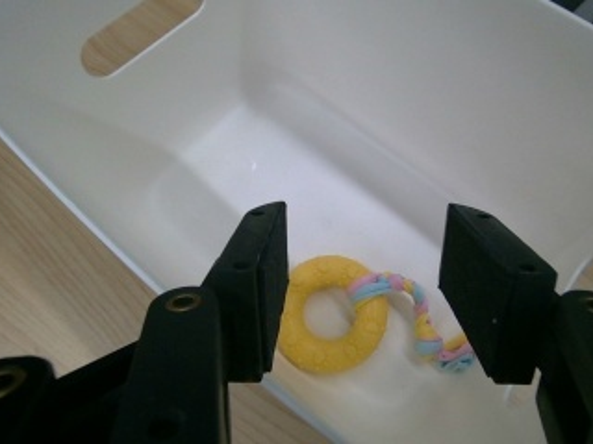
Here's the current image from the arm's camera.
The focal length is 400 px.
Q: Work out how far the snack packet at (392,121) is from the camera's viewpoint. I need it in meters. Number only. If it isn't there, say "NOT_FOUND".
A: NOT_FOUND
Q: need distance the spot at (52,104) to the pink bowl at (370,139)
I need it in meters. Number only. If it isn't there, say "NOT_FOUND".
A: NOT_FOUND
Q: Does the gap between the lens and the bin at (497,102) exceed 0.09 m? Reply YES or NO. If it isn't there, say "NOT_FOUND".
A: YES
